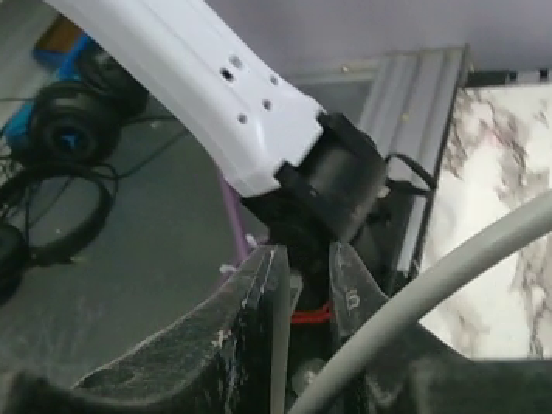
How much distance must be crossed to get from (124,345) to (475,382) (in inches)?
21.00

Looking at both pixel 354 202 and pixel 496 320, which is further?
pixel 496 320

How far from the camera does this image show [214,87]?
34.7 cm

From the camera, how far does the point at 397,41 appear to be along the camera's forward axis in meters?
0.645

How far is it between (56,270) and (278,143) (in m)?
0.372

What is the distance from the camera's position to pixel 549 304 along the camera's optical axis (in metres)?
0.405

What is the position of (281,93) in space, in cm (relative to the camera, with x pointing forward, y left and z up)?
(36.6, -0.4, 6.8)

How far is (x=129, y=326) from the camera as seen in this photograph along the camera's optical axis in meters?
0.547

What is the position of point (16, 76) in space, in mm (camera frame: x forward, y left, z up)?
(2605, 1083, 547)

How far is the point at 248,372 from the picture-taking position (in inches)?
3.63

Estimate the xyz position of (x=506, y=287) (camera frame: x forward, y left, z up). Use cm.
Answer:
(42.7, -16.6, -5.8)

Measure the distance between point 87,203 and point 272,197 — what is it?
380 millimetres

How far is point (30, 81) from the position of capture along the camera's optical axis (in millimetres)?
2648

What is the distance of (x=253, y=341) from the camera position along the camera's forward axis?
9.7 cm

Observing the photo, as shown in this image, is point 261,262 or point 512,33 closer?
point 261,262

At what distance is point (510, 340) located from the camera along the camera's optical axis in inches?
15.80

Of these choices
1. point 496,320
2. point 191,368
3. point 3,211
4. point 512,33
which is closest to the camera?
point 191,368

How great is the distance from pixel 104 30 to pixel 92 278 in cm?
33.0

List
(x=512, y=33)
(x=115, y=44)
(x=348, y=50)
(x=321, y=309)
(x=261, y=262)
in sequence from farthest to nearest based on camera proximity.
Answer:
1. (x=348, y=50)
2. (x=512, y=33)
3. (x=321, y=309)
4. (x=115, y=44)
5. (x=261, y=262)

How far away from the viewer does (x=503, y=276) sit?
434 mm

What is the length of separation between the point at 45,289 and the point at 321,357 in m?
0.322

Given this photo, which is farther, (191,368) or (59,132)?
(59,132)

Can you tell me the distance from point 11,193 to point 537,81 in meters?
0.597
